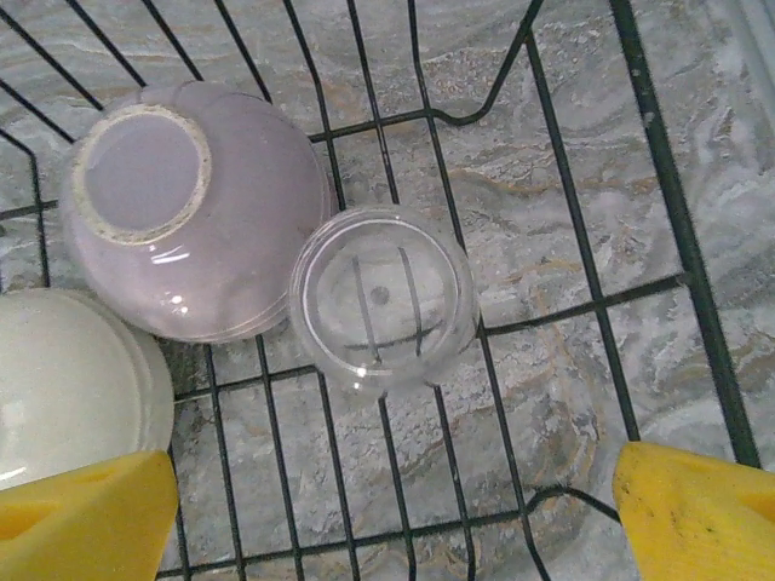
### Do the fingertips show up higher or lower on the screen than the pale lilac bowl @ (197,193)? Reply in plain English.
The fingertips are lower in the photo.

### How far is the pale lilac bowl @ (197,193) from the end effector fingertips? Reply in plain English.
The straight-line distance between the gripper tips and the pale lilac bowl @ (197,193) is 117 mm.

